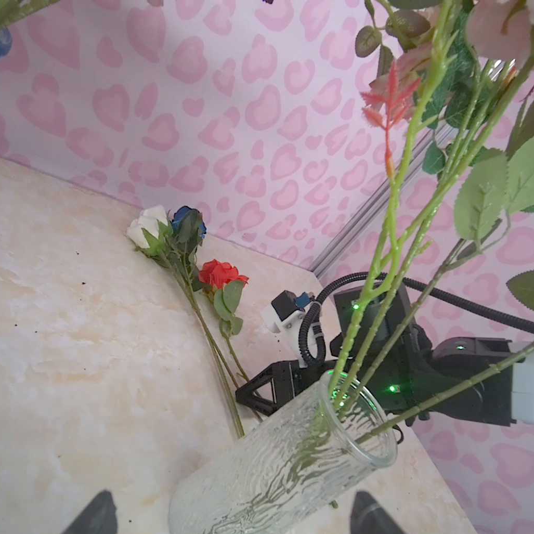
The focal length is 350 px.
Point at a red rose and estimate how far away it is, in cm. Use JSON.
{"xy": [217, 274], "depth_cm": 57.8}
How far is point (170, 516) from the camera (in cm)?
32.0
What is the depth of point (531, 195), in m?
0.241
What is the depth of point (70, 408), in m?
0.334
